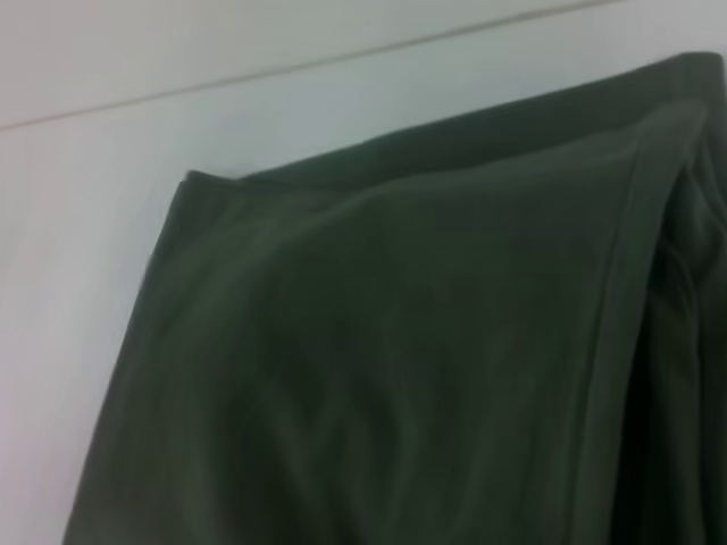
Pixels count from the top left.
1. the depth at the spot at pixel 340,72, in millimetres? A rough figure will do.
359
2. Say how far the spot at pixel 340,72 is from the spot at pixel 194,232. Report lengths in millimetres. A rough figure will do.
115
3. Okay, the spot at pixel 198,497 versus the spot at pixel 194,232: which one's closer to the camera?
spot at pixel 198,497
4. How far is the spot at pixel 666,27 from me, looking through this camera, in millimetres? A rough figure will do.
269
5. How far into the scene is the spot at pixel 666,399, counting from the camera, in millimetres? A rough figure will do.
219
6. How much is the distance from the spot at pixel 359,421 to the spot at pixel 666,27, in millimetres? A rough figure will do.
195
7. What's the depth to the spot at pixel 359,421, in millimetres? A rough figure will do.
274
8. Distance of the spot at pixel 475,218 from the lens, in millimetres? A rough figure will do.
281
